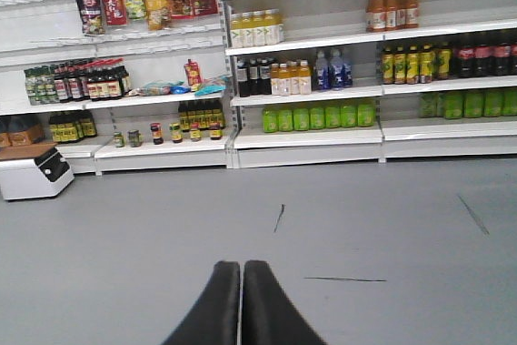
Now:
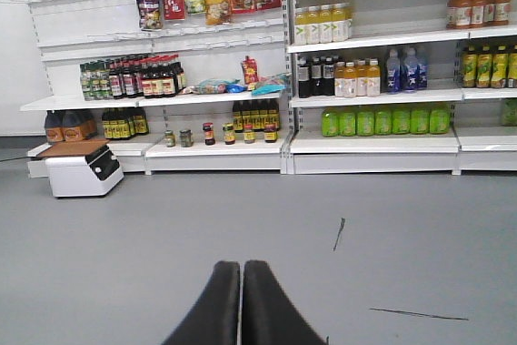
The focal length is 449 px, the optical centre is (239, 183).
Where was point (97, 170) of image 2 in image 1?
[47, 172]
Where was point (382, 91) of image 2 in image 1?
[313, 89]
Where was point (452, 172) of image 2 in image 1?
[378, 160]
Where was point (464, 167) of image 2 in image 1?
[388, 156]
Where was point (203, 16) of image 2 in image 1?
[145, 22]
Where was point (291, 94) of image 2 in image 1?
[232, 94]
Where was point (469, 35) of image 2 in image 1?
[384, 37]
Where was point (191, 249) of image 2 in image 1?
[142, 240]
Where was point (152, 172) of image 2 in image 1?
[102, 172]
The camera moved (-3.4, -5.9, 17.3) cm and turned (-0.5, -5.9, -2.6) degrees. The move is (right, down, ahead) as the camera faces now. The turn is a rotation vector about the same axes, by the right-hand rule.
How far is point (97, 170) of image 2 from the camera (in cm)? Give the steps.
Same point in image 1: (47, 172)
Lens distortion: small
Corrected for the turn = (47, 172) rotated by (0.5, 5.9, 2.6) degrees = (100, 161)
Shift in y = 161 - 170 = -9 px, too small to triangulate
Depth by eye ≈ 268.4 cm
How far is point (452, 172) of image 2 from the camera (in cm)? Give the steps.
Same point in image 1: (378, 160)
Lens distortion: small
Corrected for the turn = (378, 160) rotated by (0.5, 5.9, 2.6) degrees = (432, 163)
Shift in x = 432 - 452 = -20 px
Pixels from centre = 432 - 239 = 193 px
Depth = (focal length · move right - pixels from centre · move ahead) / shift = (449 · (-3.4) - 193 · 17.3) / (-20) = (-1526.6 - 3338.9) / (-20) = -4865.5 / (-20) = 243.3 cm
